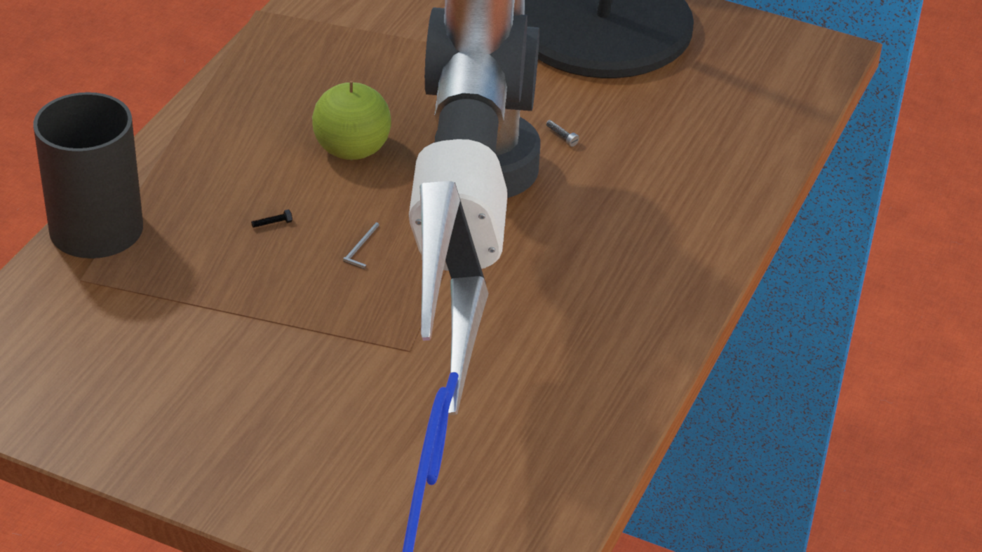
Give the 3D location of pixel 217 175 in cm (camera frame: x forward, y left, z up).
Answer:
(162.6, 22.3, 8.2)

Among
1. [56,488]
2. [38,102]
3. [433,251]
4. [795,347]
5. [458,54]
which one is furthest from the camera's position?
[38,102]

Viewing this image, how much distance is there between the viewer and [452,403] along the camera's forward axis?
1.325 m

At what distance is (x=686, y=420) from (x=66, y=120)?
1.024 metres

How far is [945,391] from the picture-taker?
2.724m

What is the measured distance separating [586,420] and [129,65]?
6.436 ft

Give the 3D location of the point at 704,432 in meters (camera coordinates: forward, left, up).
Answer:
(2.341, -0.252, -0.185)

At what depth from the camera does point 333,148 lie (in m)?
1.620

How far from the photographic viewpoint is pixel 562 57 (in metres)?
1.742

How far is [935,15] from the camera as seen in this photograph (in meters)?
3.417

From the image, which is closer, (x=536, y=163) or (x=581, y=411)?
(x=581, y=411)

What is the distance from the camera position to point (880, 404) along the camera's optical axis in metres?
2.701

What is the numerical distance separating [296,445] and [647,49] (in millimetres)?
547

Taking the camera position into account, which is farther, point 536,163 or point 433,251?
point 536,163

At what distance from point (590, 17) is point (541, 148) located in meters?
0.178

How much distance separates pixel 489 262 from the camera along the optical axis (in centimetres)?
139.7

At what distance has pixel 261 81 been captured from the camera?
172.4 cm
